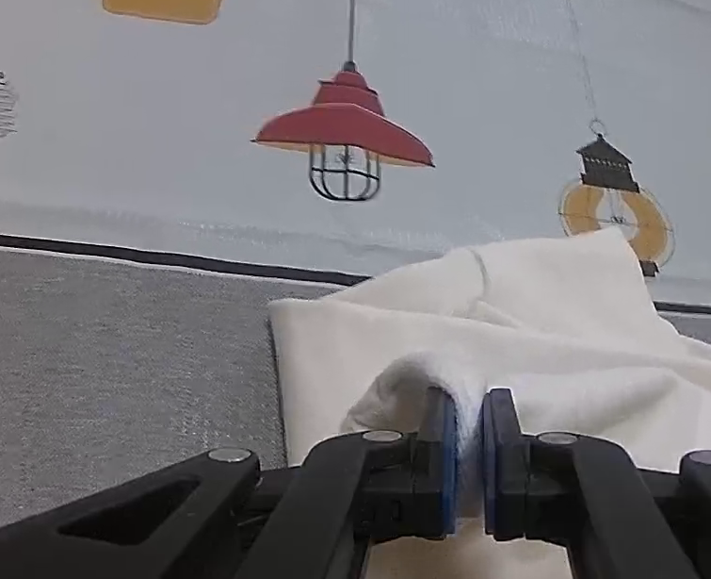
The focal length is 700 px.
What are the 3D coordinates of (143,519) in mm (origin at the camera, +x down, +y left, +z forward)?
(30, 28, 86)

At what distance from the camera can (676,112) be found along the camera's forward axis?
365 mm

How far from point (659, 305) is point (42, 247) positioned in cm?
26.8

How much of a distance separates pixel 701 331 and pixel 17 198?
12.10 inches

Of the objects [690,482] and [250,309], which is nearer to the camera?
[690,482]

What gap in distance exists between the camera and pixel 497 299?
253 mm

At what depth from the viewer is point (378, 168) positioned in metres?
0.30

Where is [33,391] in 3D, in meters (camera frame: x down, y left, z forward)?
(0.037, 0.115, 0.230)

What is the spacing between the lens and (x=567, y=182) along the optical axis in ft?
1.06

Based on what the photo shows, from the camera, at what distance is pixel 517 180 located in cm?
31.7

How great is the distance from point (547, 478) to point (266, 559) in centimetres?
5.0

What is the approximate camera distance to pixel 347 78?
0.32 metres

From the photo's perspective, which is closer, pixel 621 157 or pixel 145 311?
pixel 145 311

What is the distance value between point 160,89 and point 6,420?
0.15m

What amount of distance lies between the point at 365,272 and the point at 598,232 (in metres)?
0.10

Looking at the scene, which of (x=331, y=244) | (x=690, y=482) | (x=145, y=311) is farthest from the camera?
(x=331, y=244)

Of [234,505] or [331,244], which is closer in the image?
[234,505]

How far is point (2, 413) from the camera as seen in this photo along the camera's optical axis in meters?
0.22

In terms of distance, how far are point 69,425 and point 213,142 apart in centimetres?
13.0

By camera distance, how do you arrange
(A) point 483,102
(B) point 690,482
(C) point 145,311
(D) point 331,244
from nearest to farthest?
(B) point 690,482, (C) point 145,311, (D) point 331,244, (A) point 483,102

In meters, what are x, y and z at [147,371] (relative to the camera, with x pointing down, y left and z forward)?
(0.029, 0.075, 0.243)

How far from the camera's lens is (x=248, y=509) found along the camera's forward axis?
3.67 inches

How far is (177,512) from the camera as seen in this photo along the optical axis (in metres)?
0.08
